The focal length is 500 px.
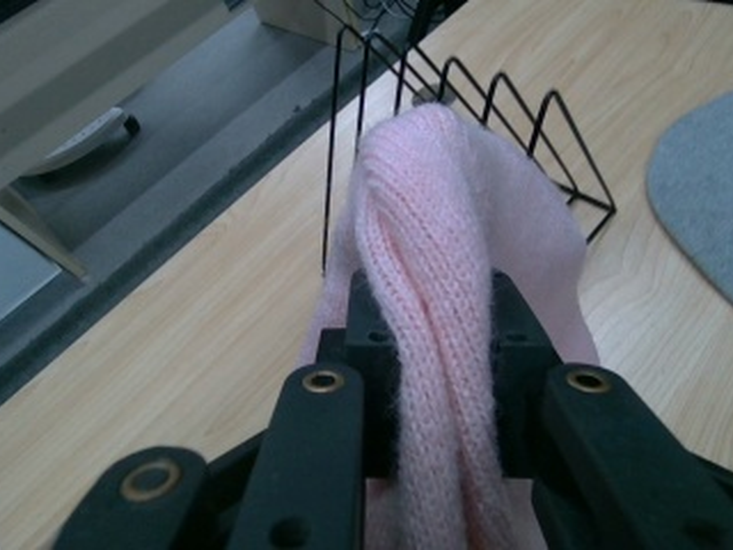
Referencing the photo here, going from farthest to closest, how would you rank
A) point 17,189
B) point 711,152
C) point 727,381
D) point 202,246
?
point 17,189 → point 202,246 → point 711,152 → point 727,381

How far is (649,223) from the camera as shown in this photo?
38.1 cm

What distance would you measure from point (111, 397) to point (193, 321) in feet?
0.296

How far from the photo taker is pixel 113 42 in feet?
3.969

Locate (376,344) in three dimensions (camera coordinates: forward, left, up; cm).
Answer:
(8.1, -0.2, -1.1)

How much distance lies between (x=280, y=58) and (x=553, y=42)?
1464 millimetres

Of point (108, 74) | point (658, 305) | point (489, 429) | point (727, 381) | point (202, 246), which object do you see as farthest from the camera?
point (108, 74)

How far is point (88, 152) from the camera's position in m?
1.747

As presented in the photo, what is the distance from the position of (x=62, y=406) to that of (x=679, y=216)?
0.526 meters

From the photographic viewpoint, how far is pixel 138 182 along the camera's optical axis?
5.234 feet

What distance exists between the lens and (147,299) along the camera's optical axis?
0.476 m

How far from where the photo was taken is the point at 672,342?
32.8cm

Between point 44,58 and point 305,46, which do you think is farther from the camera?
point 305,46

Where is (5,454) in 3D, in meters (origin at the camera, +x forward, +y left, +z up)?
(0.417, 0.300, -0.150)

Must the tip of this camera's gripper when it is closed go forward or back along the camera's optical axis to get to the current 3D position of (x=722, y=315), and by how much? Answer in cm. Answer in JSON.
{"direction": "forward", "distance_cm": 21.5}

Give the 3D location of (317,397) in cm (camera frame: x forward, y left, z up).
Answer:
(7.0, 0.7, -1.7)

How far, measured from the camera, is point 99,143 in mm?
1687

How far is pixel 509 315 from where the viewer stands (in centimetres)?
8.8

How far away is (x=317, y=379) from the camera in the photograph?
7.5 cm

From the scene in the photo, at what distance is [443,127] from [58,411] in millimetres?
452

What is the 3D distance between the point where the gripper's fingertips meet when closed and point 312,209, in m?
0.386

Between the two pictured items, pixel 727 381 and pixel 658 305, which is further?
pixel 658 305

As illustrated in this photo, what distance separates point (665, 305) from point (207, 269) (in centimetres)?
38.7

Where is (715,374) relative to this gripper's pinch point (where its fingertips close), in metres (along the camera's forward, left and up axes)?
(0.196, -0.210, -0.056)

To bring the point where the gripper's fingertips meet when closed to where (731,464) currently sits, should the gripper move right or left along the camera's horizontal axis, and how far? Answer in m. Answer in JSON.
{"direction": "right", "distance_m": 0.199}

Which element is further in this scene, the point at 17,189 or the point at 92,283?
the point at 17,189

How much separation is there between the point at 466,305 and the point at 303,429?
3.5 centimetres
